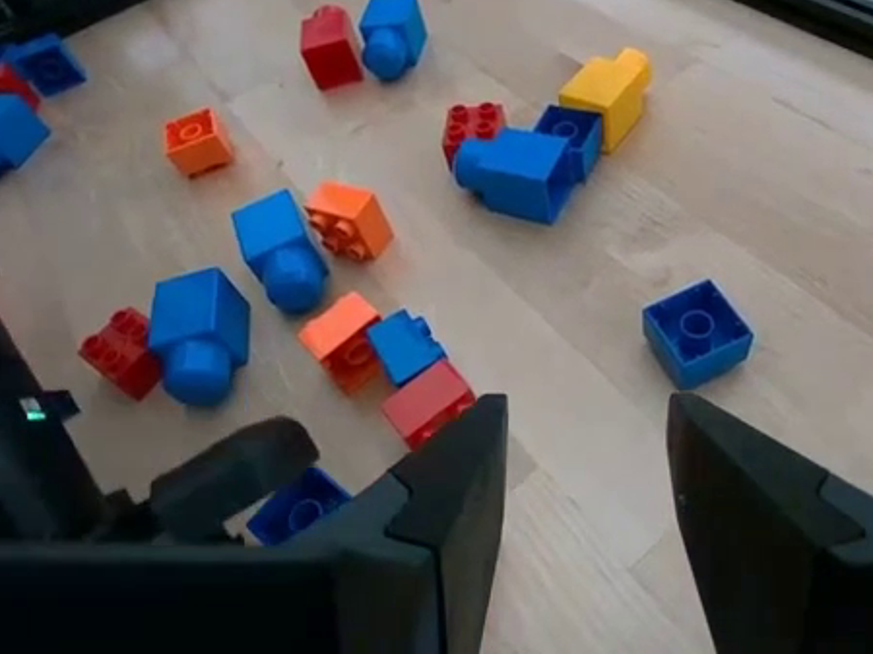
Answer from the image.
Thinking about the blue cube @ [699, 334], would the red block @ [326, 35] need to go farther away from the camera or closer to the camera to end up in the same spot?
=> closer
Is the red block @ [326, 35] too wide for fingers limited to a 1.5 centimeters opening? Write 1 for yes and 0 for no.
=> 1
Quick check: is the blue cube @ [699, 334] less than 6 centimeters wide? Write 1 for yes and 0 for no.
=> 1
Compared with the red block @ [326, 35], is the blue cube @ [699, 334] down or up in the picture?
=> down
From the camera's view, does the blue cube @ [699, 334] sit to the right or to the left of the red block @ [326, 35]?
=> right
